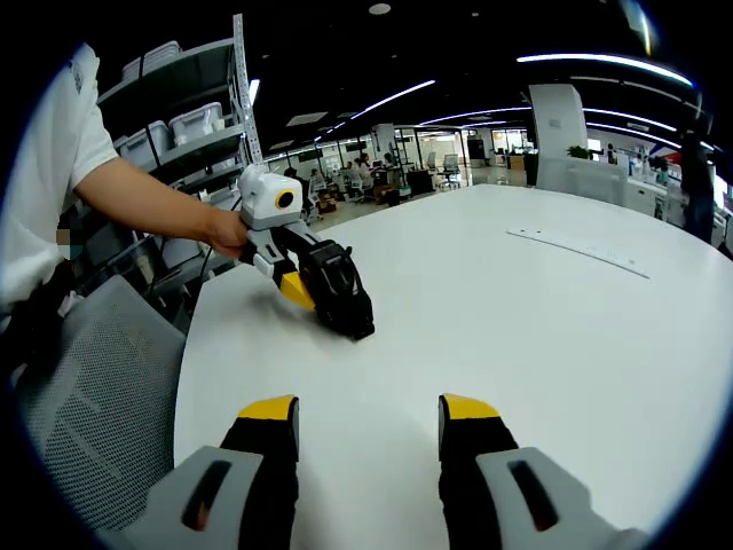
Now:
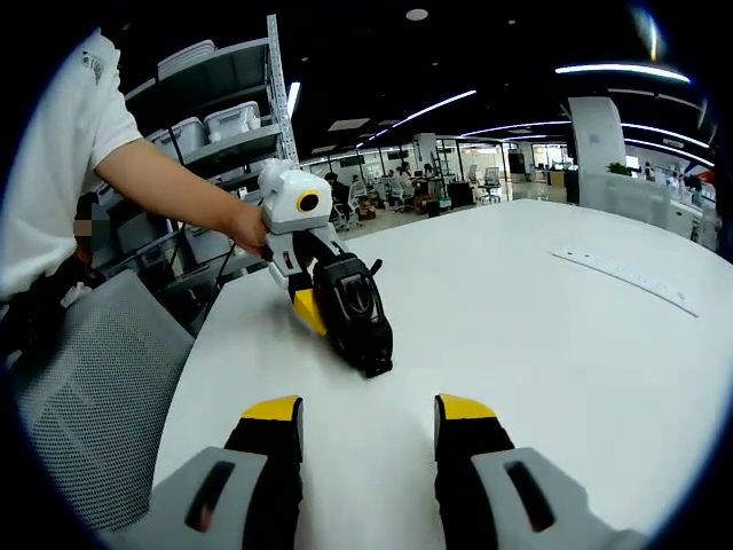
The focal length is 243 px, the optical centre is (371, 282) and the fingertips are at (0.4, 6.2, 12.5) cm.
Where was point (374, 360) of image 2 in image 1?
[360, 327]
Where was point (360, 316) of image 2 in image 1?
[344, 289]
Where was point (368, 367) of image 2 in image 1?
[355, 332]
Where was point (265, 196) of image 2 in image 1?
[244, 197]
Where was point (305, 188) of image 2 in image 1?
[281, 187]
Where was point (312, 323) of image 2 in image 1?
[300, 302]
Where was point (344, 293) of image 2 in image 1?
[329, 272]
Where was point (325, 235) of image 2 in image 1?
[299, 229]
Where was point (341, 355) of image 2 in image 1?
[330, 327]
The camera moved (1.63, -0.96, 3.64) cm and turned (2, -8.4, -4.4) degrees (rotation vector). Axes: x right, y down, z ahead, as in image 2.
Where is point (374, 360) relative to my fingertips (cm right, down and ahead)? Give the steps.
In image 1: (360, 327)
Lens distortion: small
With the camera's turn undone = (360, 327) rotated by (-2, 8.4, 4.4) degrees = (392, 336)
Parallax in y = 336 - 360 = -24 px
Pixels from centre = 336 - 282 = 54 px
Depth = (focal length × move down - pixels from centre × move ahead) / parallax = (243 × (-0.96) - 54 × 3.64) / (-24) = (-233.28 - 196.56) / (-24) = -429.84 / (-24) = 17.9 cm
Right of the camera ≈ 0.3 cm
Down from the camera ≈ 6.0 cm
Offset = (right, down, depth) - fingertips = (0.3, 6.0, 17.9) - (0.4, 6.2, 12.5) = (-0.1, -0.2, 5.4) cm
Between the fingers? no
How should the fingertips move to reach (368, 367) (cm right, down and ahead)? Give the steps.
In image 1: (355, 332)
Lens distortion: too large to triangulate
Depth by eye ≈ 18.4 cm
Right of the camera ≈ -0.3 cm
Down from the camera ≈ 6.7 cm
Offset = (right, down, depth) - fingertips = (-0.3, 6.7, 18.4) - (0.4, 6.2, 12.5) = (-0.7, 0.5, 5.9) cm
Between the fingers? no
